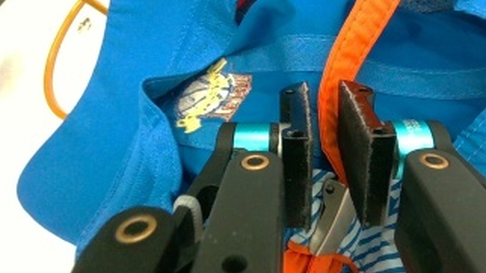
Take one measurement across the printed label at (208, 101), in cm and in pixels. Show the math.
Actual span ≈ 3.9 cm
Endpoints: (186, 133), (228, 73)
Span in the image = √((228 - 186)² + (133 - 73)²) = 73 px
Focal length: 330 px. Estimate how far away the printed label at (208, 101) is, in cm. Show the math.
Distance = focal length · actual span / span in the image = 330 · 3.9 / 73 = 17.6 cm
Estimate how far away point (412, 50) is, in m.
0.132
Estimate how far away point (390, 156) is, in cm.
7.9
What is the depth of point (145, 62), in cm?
19.3
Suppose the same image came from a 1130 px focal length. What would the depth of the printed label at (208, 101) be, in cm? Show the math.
Distance = focal length · actual span / span in the image = 1130 · 3.9 / 73 = 60.4 cm
